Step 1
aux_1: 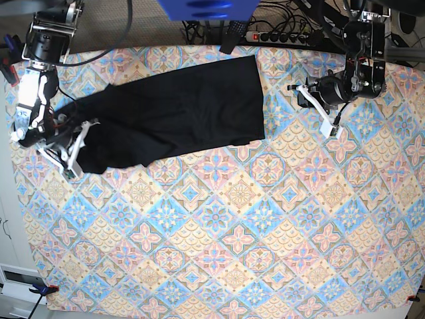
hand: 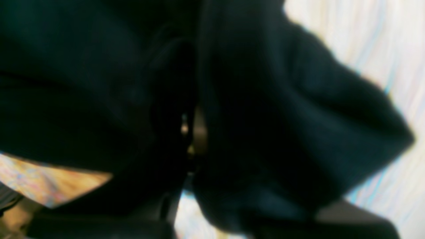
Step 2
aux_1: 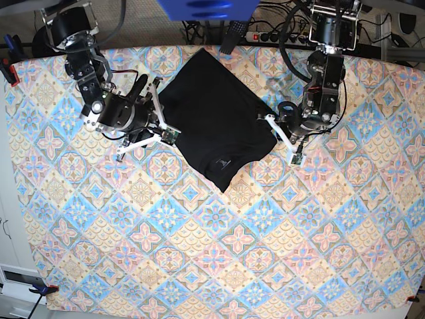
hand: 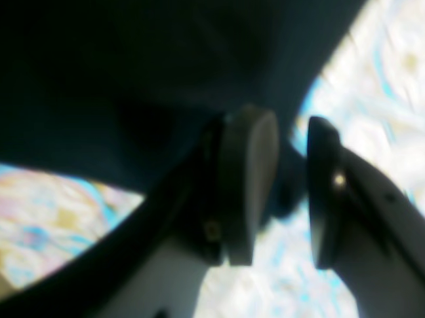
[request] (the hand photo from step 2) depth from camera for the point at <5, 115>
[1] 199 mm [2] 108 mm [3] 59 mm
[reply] [1] 199 mm
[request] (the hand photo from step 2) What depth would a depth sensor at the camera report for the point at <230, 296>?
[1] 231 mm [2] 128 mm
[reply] [1] 231 mm
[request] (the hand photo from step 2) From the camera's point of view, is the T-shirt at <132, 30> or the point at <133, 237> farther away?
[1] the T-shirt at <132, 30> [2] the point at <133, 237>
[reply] [1] the T-shirt at <132, 30>
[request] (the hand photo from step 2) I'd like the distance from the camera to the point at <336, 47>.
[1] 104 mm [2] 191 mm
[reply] [2] 191 mm
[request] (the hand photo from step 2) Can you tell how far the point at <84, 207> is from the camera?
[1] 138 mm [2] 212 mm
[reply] [2] 212 mm
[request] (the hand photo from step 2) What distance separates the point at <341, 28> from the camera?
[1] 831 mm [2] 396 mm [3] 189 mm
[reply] [3] 189 mm
